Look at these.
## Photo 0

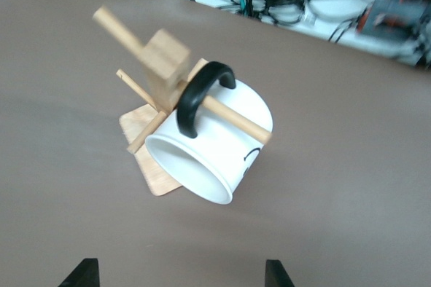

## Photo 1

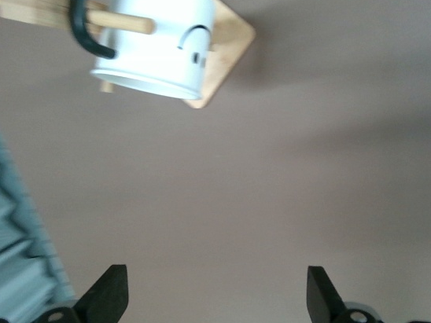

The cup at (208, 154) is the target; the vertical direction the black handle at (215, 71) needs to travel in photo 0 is down.
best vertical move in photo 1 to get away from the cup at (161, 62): down
